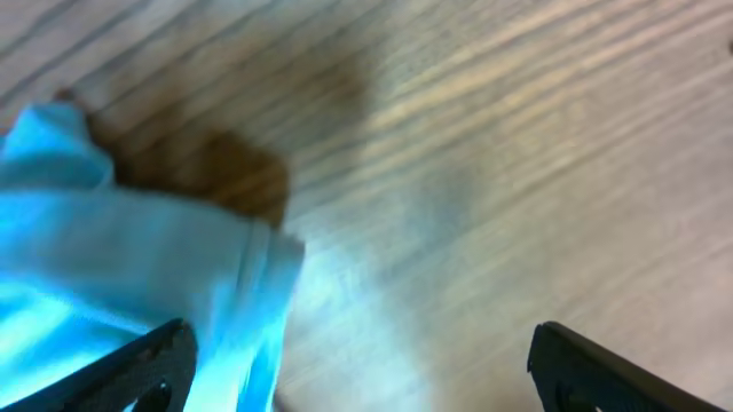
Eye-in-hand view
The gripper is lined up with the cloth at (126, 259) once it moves 3in to the left and 0in up.
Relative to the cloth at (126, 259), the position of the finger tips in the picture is lower.
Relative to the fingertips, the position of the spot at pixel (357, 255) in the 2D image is higher.
